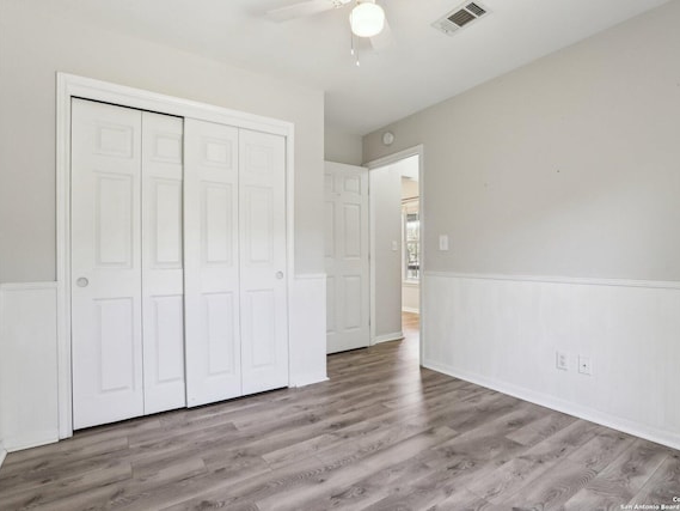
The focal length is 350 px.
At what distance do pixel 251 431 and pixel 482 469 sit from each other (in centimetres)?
134

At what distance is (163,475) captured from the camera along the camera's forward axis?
1756mm

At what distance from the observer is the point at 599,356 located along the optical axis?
2317 mm

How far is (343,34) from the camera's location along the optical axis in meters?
2.36

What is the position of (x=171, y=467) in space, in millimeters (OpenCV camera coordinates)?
(-871, 1093, 1826)

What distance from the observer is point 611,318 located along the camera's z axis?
7.44ft

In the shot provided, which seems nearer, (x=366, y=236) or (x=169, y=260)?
(x=169, y=260)

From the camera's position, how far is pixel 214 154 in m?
2.63

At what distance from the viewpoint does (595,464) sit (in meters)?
1.83

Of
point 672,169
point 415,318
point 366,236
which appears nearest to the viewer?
point 672,169

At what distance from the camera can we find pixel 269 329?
287cm

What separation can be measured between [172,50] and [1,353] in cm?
215

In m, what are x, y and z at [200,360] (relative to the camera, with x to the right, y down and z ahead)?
(-1.01, 0.76, 2.56)

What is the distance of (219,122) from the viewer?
2.63 m

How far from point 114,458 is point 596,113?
358 centimetres

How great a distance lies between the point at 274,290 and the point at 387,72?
1.97m

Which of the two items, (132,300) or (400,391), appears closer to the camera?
(132,300)

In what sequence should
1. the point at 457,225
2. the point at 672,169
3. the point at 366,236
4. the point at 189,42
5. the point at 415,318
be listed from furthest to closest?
the point at 415,318, the point at 366,236, the point at 457,225, the point at 189,42, the point at 672,169

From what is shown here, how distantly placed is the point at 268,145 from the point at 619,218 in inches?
99.2

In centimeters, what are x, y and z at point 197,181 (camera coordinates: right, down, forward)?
(-103, -54, 255)

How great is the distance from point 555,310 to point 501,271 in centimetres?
49

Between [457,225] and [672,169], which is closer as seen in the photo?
[672,169]

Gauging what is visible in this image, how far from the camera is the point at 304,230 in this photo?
304 cm
